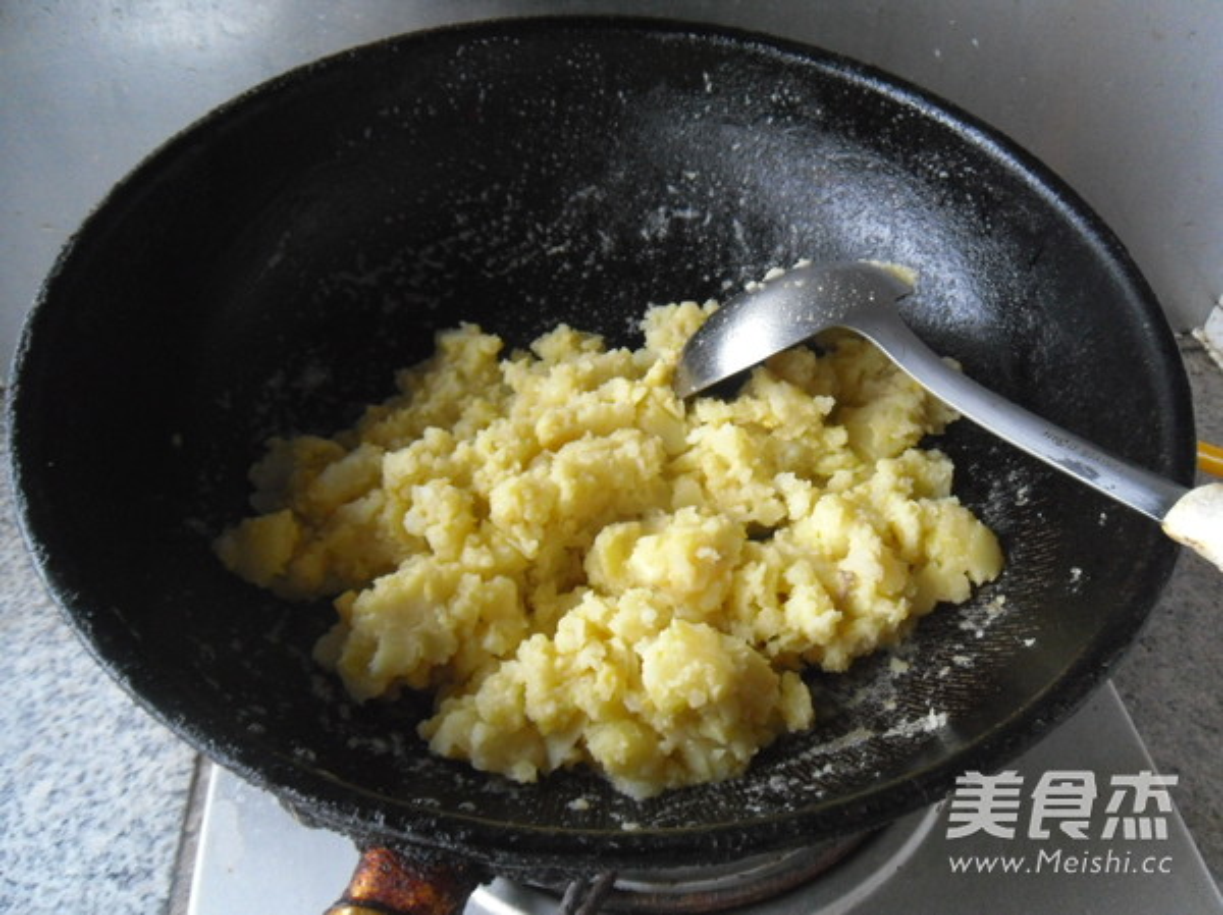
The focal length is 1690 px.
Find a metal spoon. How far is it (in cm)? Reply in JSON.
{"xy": [979, 404], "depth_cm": 44.3}
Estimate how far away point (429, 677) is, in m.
0.442
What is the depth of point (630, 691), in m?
0.423
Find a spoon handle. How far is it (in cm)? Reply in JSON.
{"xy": [1020, 420], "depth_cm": 43.2}
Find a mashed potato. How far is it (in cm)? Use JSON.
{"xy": [614, 547], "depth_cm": 45.0}
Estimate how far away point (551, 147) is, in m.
0.513
